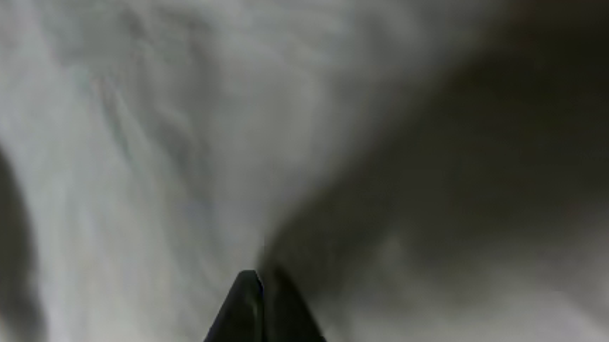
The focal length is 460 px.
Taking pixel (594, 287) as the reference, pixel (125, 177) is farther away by 3.4 cm.
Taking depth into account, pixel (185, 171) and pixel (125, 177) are 2.6 cm apart.
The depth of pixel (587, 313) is 12.7 cm.
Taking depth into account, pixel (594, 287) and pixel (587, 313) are 0.8 cm apart.
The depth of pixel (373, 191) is 12.9 cm.
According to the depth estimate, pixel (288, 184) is 13.7 cm from the camera.
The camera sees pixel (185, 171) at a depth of 14.7 cm.
